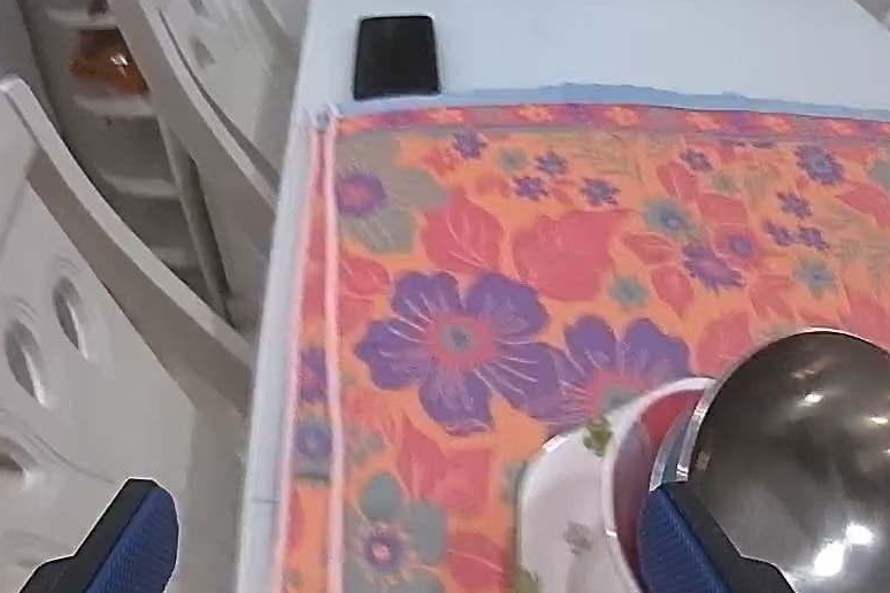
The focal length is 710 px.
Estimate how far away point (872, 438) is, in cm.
21.0
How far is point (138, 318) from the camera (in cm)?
47.4
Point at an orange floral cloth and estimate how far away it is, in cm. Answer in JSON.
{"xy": [583, 222], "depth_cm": 46.9}
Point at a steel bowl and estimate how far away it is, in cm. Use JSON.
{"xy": [829, 475], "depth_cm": 21.4}
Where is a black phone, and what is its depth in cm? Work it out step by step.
Location: (397, 54)
Endpoints: (353, 59), (437, 55)
Size in pixels = √((437 - 353)² + (59 - 55)²) = 84 px
Physical size ≈ 7.9 cm
Depth = focal length · physical size / size in pixels = 710 · 7.9 / 84 = 66.8 cm
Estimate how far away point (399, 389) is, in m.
0.376
